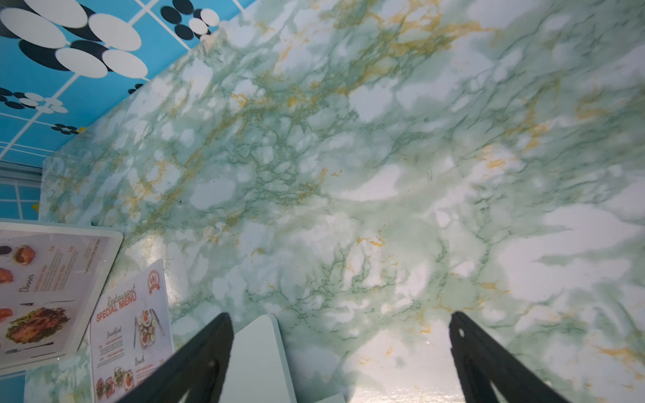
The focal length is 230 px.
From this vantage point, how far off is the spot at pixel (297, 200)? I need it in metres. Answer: 0.26 metres
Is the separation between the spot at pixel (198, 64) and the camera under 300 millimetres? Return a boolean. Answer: False
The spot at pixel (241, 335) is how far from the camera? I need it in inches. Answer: 10 inches
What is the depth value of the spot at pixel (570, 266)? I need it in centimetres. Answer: 17 centimetres
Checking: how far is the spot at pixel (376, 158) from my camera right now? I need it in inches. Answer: 9 inches
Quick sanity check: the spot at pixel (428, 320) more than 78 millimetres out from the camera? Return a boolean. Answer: True
